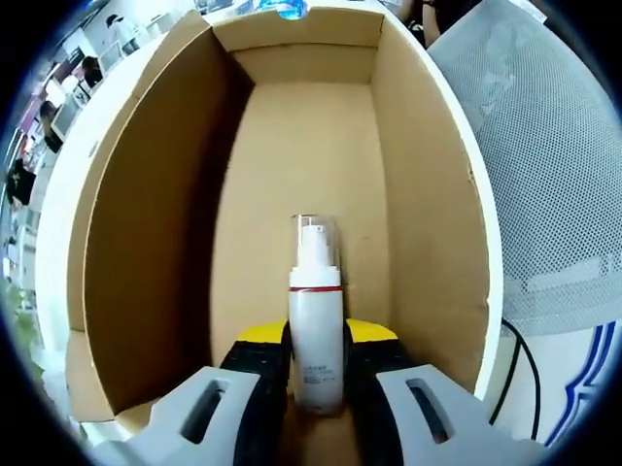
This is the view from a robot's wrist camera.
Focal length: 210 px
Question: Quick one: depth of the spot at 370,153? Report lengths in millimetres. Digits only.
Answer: 153

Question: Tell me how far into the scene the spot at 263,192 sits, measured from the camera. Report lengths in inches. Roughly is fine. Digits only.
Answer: 6

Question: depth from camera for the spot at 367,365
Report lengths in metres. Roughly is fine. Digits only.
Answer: 0.06

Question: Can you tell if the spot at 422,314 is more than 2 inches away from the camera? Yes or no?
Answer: yes

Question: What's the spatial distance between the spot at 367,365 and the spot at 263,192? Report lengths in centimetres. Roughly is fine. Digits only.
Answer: 13

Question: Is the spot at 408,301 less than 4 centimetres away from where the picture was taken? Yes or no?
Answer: no

